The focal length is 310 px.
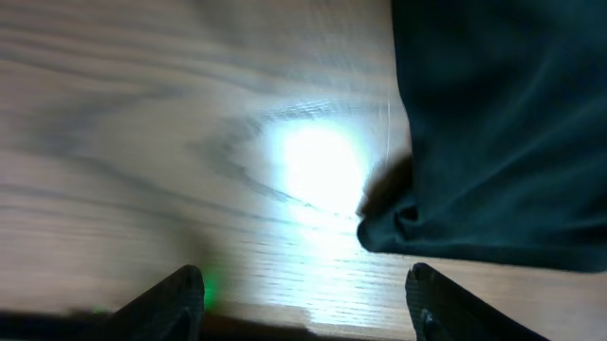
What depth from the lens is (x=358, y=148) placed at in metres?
0.164

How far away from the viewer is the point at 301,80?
0.147 meters

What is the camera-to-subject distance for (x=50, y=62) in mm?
146

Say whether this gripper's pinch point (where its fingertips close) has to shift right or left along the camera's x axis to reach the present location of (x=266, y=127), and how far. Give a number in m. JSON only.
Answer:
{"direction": "left", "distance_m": 0.020}

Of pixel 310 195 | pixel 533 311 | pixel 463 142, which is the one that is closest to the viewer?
pixel 463 142

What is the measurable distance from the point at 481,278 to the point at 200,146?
0.665 feet

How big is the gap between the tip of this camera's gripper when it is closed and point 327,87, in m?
0.091

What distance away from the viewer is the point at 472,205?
170 mm

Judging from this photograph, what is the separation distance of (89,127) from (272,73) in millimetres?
104

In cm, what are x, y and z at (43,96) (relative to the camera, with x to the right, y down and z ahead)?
(-13.4, -3.8, 15.5)

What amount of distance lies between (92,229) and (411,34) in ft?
0.730

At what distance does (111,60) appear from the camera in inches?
5.69

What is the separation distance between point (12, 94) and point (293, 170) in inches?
5.84

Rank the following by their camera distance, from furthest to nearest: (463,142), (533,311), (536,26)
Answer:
(533,311) → (463,142) → (536,26)

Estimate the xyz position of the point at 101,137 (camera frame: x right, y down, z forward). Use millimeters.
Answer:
(-111, -18, 166)

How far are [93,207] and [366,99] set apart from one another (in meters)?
0.179

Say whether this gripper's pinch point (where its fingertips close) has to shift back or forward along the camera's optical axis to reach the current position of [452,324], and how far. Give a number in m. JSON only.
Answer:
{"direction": "back", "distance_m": 0.022}

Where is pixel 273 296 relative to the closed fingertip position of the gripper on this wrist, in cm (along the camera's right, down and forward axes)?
(-2.4, 6.1, 13.5)

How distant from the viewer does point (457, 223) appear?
175 millimetres

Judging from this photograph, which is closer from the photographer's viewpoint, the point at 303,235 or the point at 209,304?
the point at 303,235

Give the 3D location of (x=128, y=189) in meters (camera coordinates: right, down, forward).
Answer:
(-0.107, 0.012, 0.184)

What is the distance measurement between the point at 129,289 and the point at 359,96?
221 millimetres

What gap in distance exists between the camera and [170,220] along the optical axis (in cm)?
19.5

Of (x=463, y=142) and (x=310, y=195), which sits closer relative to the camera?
(x=463, y=142)

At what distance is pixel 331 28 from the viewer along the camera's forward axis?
0.134 m

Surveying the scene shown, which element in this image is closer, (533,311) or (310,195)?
(310,195)

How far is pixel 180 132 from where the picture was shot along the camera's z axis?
0.163 meters
